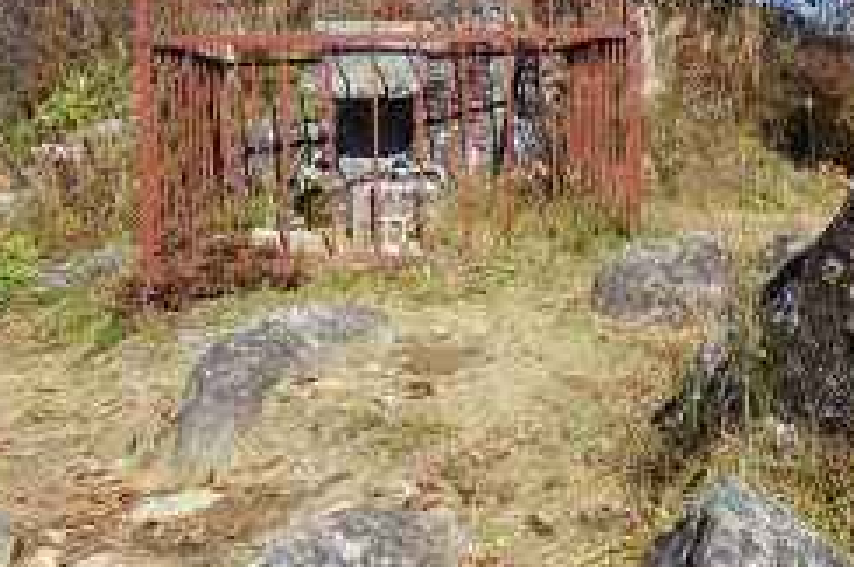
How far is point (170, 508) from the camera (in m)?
4.234
